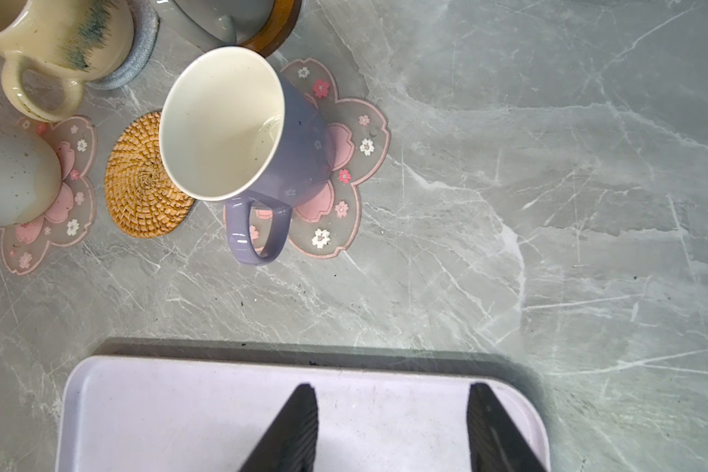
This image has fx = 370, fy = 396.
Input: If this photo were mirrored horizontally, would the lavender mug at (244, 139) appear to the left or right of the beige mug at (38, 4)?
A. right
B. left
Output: B.
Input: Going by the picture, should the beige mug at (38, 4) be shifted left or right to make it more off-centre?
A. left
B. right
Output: A.
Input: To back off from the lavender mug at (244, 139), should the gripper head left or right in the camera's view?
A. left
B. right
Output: B.
